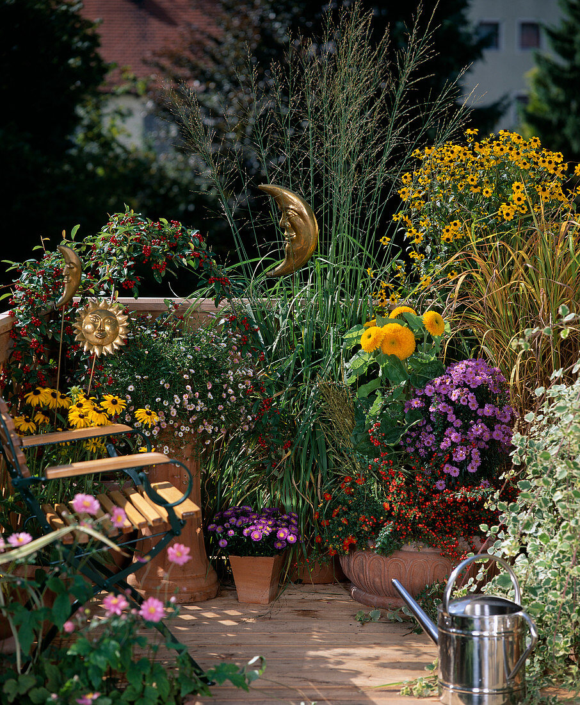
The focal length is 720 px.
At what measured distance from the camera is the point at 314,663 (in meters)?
2.30

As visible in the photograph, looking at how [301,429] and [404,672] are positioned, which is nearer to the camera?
[404,672]

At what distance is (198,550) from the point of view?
113 inches

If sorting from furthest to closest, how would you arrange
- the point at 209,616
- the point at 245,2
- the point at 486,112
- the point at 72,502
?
the point at 486,112, the point at 245,2, the point at 209,616, the point at 72,502

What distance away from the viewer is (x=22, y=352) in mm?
2807

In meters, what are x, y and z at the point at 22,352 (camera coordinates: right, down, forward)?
(-1.05, 0.00, 2.81)

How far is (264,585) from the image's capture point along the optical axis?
9.18 feet

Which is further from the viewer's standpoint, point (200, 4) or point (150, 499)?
point (200, 4)

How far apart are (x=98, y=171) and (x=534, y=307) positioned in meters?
9.25

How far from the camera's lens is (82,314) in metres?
2.74

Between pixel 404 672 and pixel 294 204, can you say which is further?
pixel 294 204

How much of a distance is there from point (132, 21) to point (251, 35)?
8324 millimetres

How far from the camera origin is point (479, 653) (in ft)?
6.34

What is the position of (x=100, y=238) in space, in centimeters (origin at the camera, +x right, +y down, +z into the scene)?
(-82, -49, 309)

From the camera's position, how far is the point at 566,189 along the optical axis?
11.0ft

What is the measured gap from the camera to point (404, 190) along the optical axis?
3494 millimetres

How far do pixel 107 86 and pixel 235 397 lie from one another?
11.6 meters

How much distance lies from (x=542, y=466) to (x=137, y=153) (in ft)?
35.1

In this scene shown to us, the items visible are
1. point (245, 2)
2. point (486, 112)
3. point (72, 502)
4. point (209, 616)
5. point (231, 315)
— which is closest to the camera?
point (72, 502)

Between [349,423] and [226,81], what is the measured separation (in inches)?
303

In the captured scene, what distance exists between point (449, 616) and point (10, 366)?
1.87 meters

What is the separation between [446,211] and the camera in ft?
11.2

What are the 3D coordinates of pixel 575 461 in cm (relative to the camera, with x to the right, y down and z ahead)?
(88, 33, 220)
